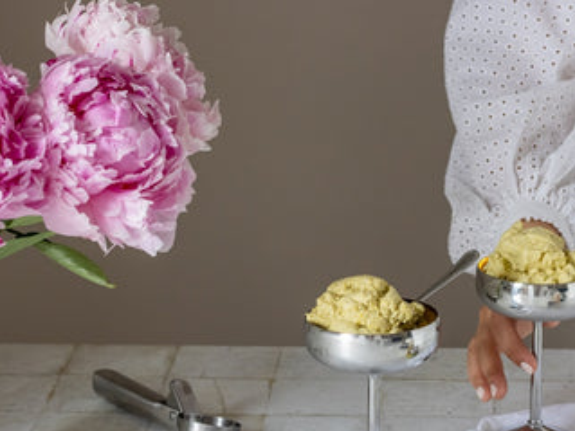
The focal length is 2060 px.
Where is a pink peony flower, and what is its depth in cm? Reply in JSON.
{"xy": [110, 155], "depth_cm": 138.1}
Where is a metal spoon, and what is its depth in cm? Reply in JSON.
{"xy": [451, 275], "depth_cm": 165.1}
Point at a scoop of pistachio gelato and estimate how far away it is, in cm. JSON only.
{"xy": [365, 307], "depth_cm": 151.0}
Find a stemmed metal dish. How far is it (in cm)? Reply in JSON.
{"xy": [375, 366], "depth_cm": 151.2}
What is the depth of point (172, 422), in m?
1.709
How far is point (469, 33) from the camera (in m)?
2.045
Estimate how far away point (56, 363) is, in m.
1.876
